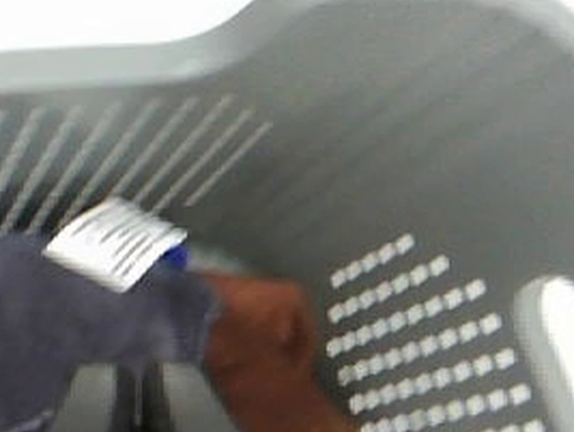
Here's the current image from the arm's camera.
(1) depth of the rust-brown cloth at (x=276, y=362)
Answer in mm.
Solution: 351
(2) Estimate the camera's range to the grey basket at (x=458, y=123). Answer in mm.
Solution: 297
(3) Find the depth of the surface at (x=375, y=119). Answer in mm.
Solution: 309
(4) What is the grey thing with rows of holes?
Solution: A plastic basket
(5) I'd like the distance from the camera to the surface at (x=478, y=151). Answer in mm.
Solution: 299
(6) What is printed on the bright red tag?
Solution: The tag is white, not bright red, and the dark lines of print on it are too blurry to read.
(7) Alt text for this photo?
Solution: A blurry close-up looks into a grey laundry-style basket holding dark and rust-brown fabric.
